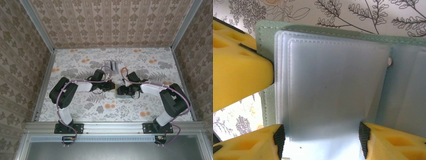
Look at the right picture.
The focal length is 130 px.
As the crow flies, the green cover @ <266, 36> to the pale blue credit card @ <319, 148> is 84 mm.
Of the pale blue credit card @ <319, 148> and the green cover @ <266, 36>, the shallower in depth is the green cover.
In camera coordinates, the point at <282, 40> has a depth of 69 mm.
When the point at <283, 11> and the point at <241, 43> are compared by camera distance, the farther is the point at <283, 11>.
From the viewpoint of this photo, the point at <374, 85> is 82 mm away.
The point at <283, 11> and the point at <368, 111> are 118 mm apart.
